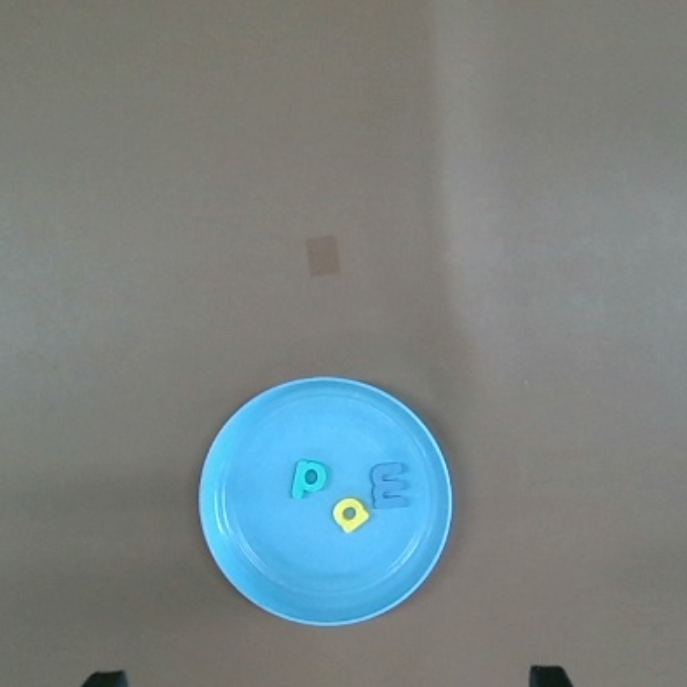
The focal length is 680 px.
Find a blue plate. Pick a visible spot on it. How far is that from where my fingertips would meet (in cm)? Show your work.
Where the fingertips would meet: at (332, 681), depth ≈ 16.4 cm
Blue plate: at (264, 560), depth ≈ 54.9 cm
Ahead = object depth - fingertip depth = 54.9 - 16.4 = 38.5 cm
Right of the fingertips ≈ -8.0 cm
Down from the fingertips ≈ 4.7 cm
Distance = √(ahead² + right² + down²) = √(38.5² + (-8.0)² + 4.7²) = 39.6 cm
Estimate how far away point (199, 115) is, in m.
0.527
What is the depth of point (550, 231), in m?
0.531
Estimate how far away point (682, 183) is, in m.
0.526
